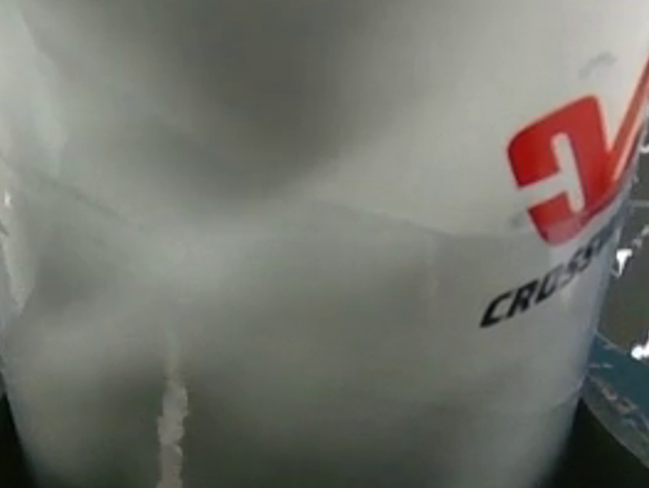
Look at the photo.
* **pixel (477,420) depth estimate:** 0.08 meters
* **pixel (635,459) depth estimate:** 0.08 meters
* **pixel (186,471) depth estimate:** 0.08 meters
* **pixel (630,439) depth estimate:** 0.08 meters
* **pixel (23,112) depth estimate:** 0.06 meters
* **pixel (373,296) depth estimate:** 0.07 meters
